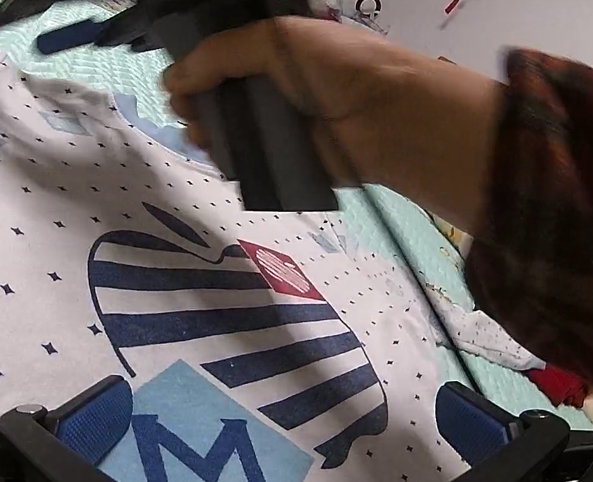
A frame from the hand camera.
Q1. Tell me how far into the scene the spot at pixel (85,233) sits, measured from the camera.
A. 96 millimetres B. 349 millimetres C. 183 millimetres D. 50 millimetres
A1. C. 183 millimetres

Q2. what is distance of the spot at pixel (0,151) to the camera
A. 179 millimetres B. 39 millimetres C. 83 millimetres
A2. A. 179 millimetres

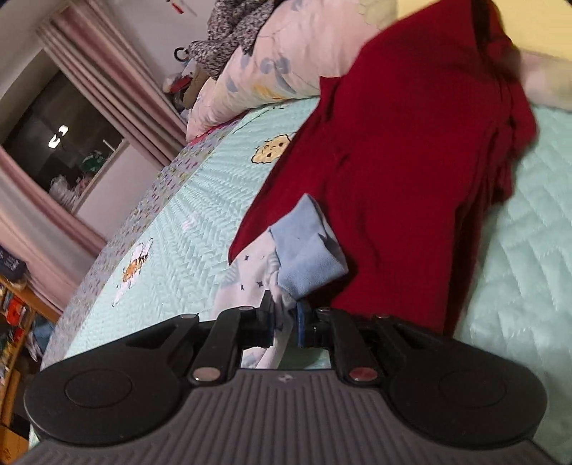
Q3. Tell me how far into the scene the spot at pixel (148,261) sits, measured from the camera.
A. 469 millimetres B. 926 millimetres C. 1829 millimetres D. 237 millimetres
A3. A. 469 millimetres

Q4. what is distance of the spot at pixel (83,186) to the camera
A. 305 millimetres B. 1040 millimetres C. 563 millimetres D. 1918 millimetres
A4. D. 1918 millimetres

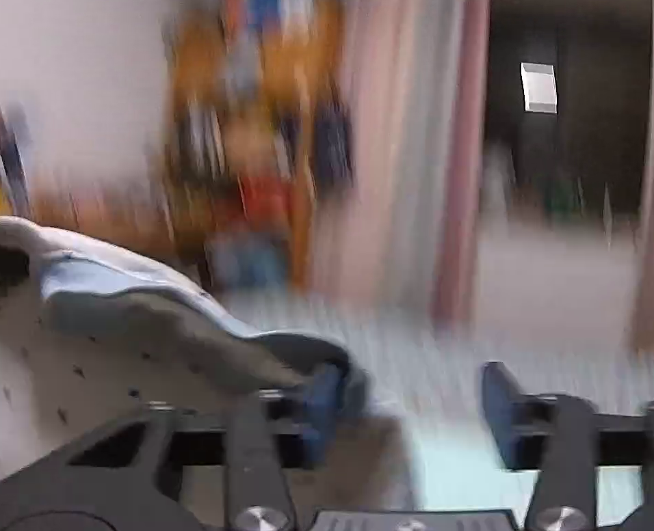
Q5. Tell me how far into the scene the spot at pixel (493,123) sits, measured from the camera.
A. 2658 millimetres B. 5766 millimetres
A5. A. 2658 millimetres

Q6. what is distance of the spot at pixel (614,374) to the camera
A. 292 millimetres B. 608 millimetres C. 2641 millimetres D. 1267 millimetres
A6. D. 1267 millimetres

